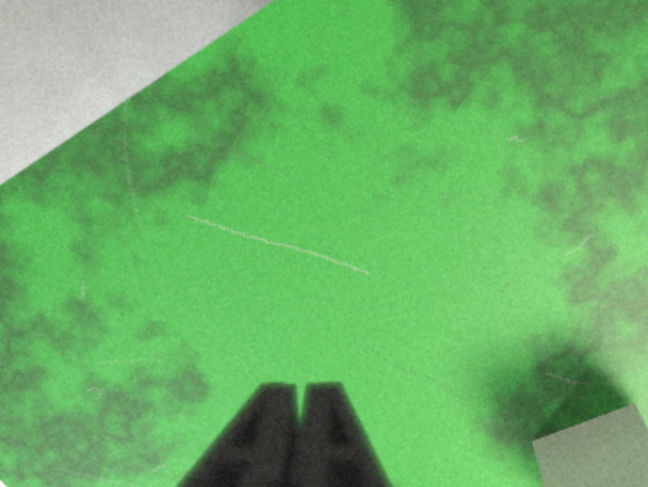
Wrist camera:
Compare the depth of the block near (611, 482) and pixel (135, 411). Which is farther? pixel (135, 411)
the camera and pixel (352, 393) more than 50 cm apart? No
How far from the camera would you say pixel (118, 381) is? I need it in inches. The depth is 9.8 in.
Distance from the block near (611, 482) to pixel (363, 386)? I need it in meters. 0.079 m or so.
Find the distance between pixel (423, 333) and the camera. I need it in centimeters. 23.5 cm, roughly.
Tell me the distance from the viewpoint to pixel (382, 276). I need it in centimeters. 22.8 cm or so.
